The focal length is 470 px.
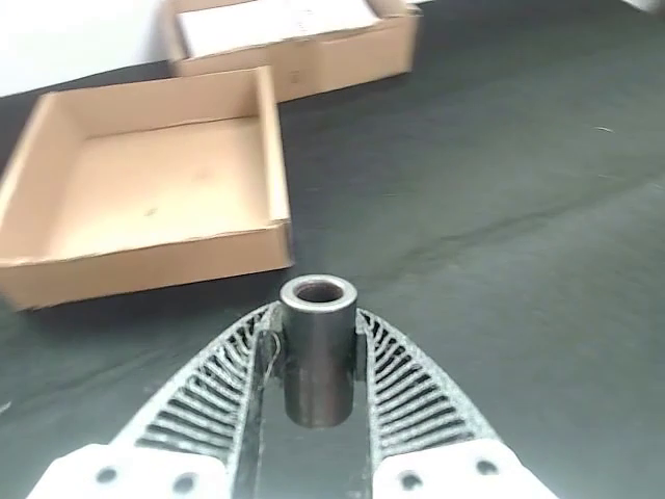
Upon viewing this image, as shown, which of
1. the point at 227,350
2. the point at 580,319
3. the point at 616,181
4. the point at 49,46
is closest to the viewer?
the point at 227,350

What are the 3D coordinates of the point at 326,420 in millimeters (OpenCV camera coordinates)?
(0, 48, 128)

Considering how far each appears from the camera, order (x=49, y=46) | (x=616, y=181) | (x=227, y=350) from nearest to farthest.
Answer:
(x=227, y=350)
(x=616, y=181)
(x=49, y=46)

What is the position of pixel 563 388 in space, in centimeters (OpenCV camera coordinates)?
(11.2, 6.9, 22.5)

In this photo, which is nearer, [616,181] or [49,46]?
[616,181]

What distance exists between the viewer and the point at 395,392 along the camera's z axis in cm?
9.8

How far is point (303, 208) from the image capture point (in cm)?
31.7

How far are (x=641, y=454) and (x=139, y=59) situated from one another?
1.570 ft

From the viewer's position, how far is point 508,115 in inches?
14.30

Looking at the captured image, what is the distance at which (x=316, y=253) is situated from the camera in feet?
0.956

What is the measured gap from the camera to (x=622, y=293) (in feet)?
0.838

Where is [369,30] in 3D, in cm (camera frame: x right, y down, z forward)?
(3.3, -17.0, 37.7)

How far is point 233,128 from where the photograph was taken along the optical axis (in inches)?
14.71

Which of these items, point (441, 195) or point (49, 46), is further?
point (49, 46)

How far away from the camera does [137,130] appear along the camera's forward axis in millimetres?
368

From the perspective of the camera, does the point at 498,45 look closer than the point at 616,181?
No

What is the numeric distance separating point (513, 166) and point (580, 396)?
0.534ft

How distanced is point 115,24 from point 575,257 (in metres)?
0.413

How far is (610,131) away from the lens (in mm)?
342

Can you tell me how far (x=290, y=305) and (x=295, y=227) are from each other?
7.56 inches

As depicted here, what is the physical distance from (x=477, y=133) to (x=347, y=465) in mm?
252

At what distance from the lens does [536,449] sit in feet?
0.685

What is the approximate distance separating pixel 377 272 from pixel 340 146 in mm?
123
